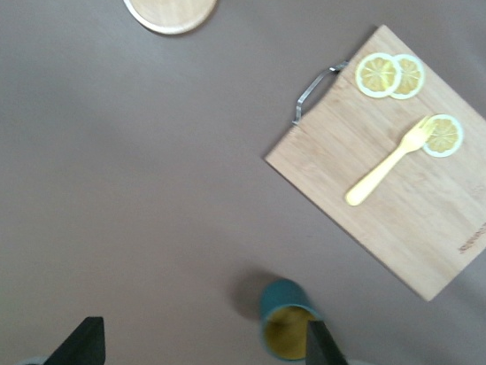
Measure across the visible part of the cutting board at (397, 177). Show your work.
Physical size: about 23.7 cm
Opposite edges: (349, 233), (465, 101)
Size in the image = sqrt((465 - 349)^2 + (233 - 101)^2) = 176 px
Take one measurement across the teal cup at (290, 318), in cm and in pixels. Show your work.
Physical size: about 10.9 cm
Opposite edges: (290, 281), (290, 360)
Size in the image = 360 - 281 = 79 px
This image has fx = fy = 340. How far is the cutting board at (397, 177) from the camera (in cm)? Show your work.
Depth = focal length * physical size / size in the image = 340 * 23.7 / 176 = 45.8 cm
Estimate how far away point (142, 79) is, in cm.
49.0
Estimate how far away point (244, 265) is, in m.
0.53
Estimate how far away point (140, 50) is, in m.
0.48
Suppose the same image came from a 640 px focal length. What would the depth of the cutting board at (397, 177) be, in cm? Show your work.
Depth = focal length * physical size / size in the image = 640 * 23.7 / 176 = 86.2 cm
